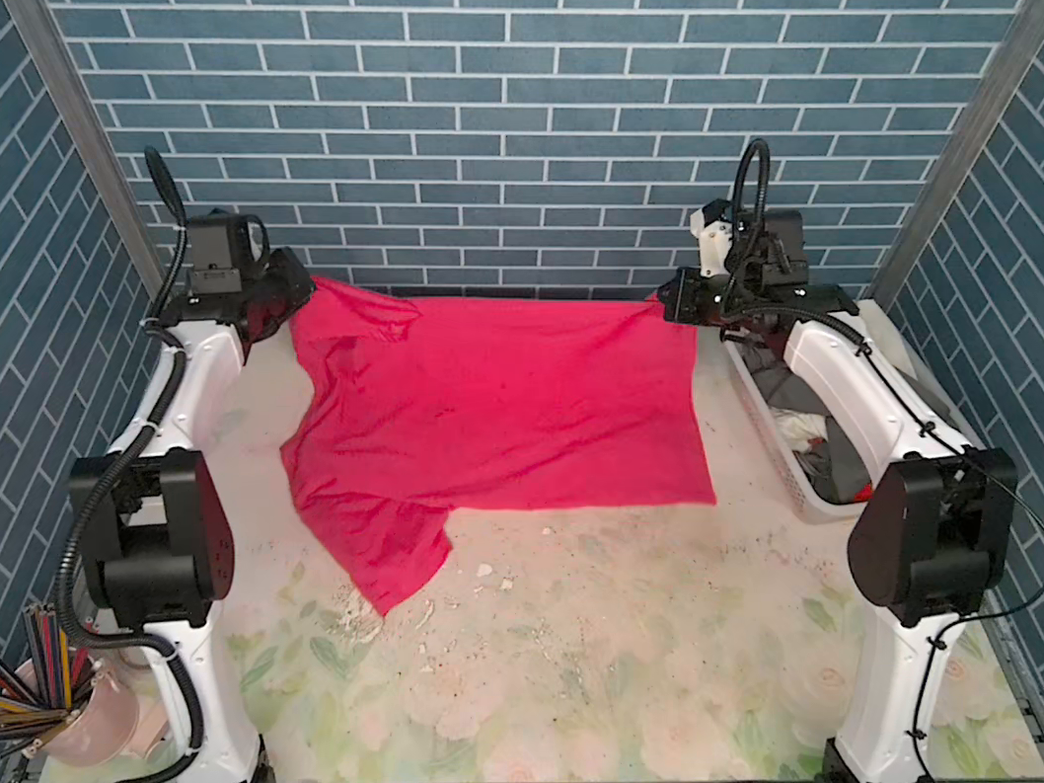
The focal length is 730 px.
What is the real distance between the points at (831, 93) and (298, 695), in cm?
101.6
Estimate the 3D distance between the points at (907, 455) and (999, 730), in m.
0.52
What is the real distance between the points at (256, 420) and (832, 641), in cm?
84.4
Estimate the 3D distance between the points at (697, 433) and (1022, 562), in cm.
43.0
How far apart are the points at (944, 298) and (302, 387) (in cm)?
98.3
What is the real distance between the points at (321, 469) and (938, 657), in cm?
74.2
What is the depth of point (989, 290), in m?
0.98
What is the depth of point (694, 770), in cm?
80.2
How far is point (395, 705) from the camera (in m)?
0.84
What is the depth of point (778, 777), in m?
0.80
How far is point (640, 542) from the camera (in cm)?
98.0
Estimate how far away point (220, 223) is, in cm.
72.9
